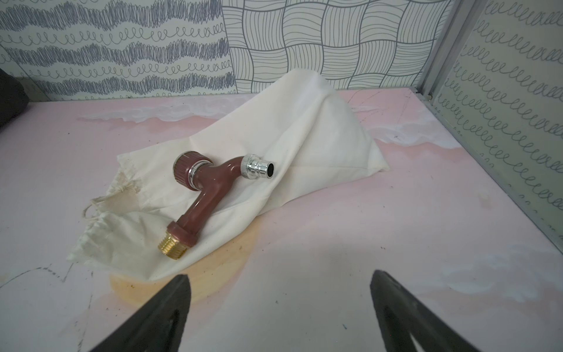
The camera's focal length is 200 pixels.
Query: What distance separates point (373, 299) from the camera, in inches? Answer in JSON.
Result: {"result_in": 3.9}
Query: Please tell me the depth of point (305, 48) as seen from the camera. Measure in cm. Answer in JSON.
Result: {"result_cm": 36.9}
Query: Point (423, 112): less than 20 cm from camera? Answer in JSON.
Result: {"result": false}
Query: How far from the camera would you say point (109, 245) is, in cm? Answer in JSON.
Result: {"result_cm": 15.5}
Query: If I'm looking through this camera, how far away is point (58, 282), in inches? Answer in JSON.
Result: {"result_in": 6.9}
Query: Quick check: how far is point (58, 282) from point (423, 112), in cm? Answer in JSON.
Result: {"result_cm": 49.8}
